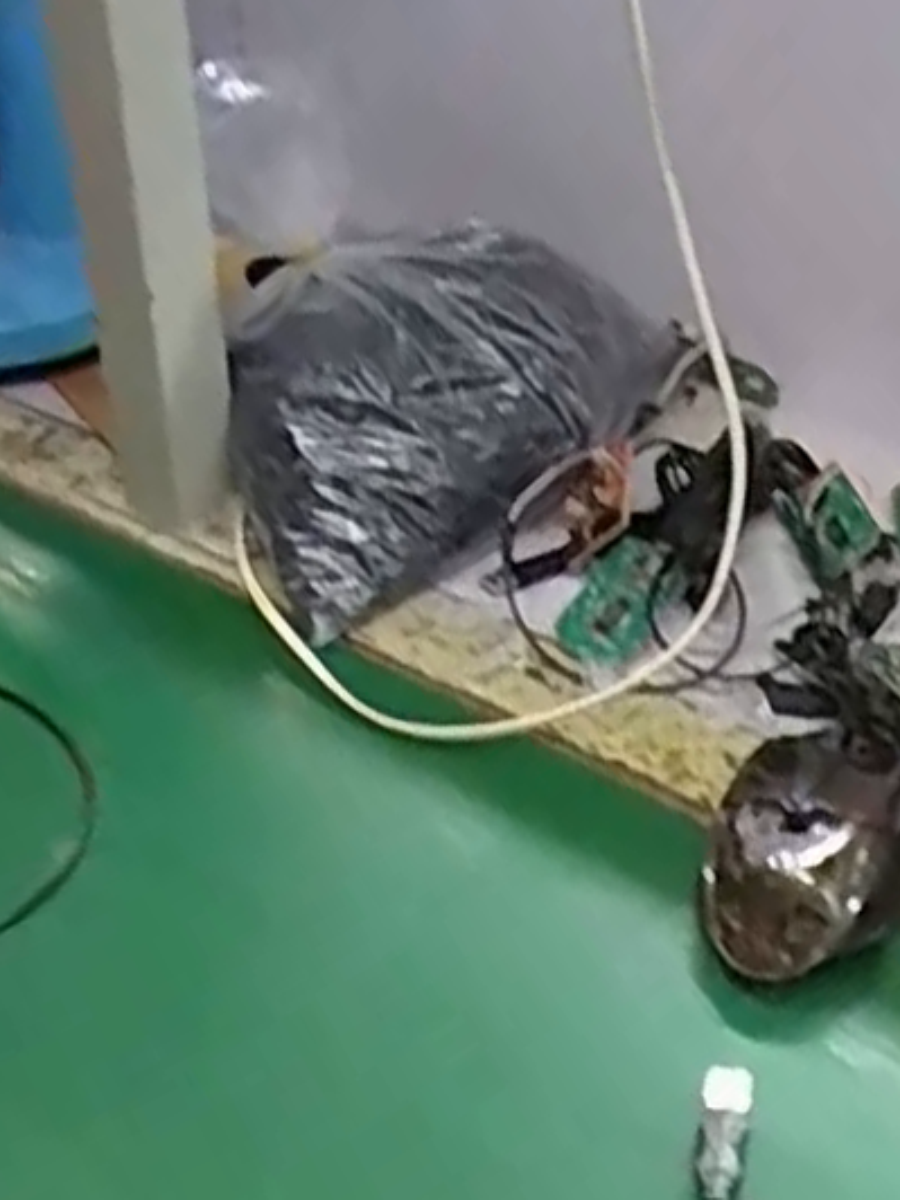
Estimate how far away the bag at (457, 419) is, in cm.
69.7
